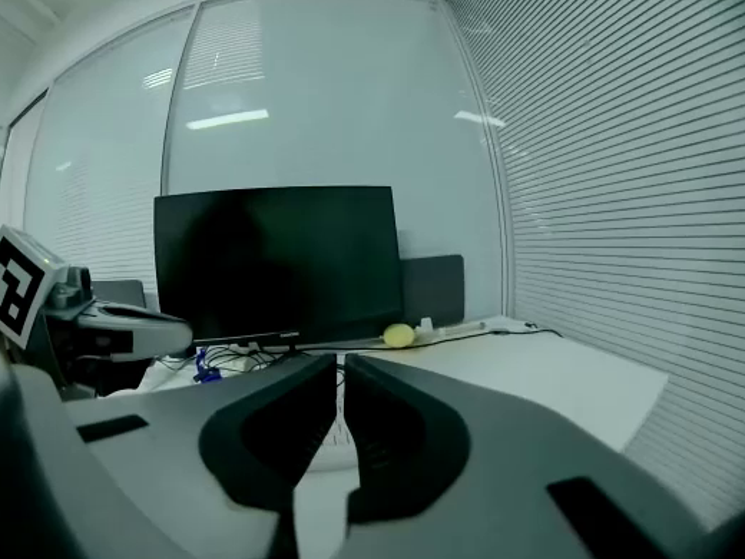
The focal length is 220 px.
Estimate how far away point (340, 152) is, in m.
0.707
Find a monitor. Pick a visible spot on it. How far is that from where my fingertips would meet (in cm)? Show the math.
Where the fingertips would meet: at (328, 351), depth ≈ 10.7 cm
Monitor: at (290, 264), depth ≈ 50.5 cm
Ahead = object depth - fingertip depth = 50.5 - 10.7 = 39.8 cm
Right of the fingertips ≈ -11.7 cm
Down from the fingertips ≈ -1.8 cm
Total distance = sqrt(ahead^2 + right^2 + down^2) = sqrt(39.8^2 + (-11.7)^2 + (-1.8)^2) = 41.5 cm
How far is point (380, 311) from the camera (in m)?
0.559
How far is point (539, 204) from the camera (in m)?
0.571
